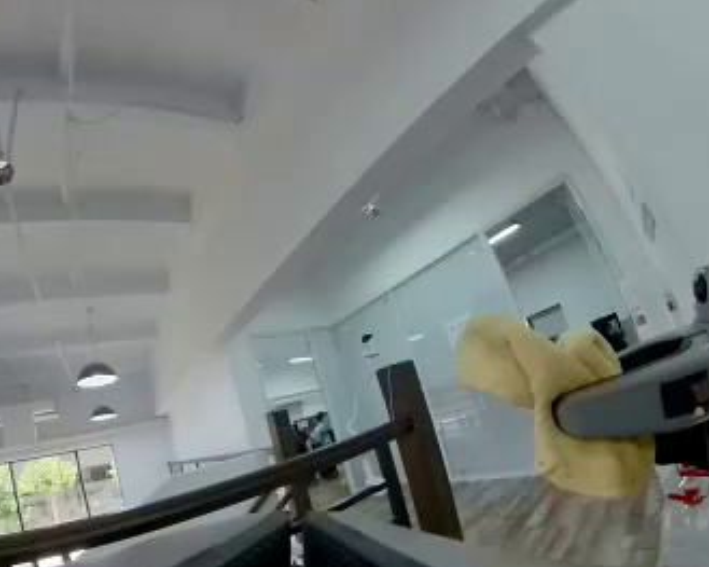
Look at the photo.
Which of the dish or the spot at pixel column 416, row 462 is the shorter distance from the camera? I can't see the dish here.
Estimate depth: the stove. I can't see the stove here.
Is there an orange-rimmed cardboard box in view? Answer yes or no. no
